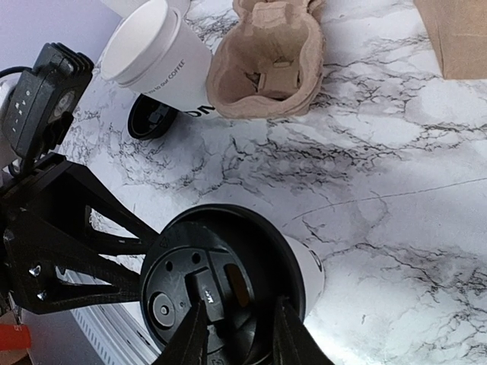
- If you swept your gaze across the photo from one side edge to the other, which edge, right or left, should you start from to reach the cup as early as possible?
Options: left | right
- left
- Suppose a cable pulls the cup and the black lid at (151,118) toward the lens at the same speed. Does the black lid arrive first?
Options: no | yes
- no
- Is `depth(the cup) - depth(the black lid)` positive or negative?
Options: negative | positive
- negative
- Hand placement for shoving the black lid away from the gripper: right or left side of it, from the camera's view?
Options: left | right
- right
